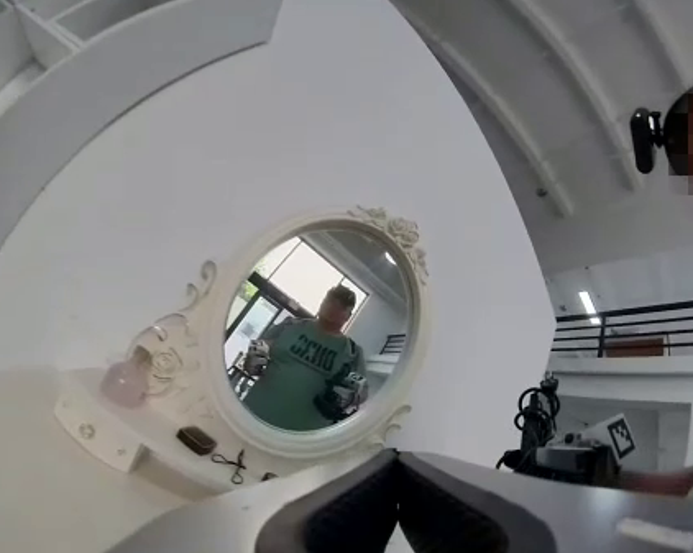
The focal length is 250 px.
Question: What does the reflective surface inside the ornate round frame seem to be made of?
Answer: Mirrored glass

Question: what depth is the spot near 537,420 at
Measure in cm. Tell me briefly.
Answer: The spot near 537,420 sits about 23.1 centimeters away.

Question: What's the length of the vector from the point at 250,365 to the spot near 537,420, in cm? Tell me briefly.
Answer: Roughly 56.5 centimeters in a straight line.

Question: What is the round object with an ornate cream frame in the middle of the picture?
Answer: A mirror

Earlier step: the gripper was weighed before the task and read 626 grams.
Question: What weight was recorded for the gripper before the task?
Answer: The gripper was recorded at 626 grams.

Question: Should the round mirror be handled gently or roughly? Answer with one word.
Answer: Gently

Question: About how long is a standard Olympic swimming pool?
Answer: 50 metres

